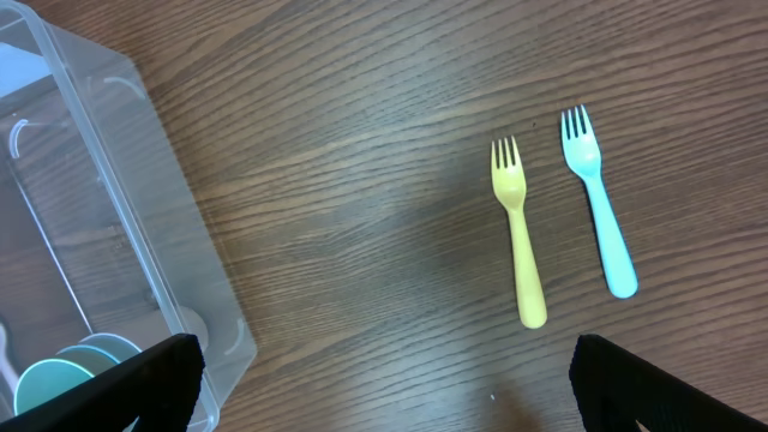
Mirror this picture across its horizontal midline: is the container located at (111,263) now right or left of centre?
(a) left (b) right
(a)
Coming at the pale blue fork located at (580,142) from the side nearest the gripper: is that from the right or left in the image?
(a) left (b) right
(a)
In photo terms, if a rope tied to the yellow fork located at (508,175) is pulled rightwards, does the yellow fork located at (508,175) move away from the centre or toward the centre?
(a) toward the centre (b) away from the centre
(b)
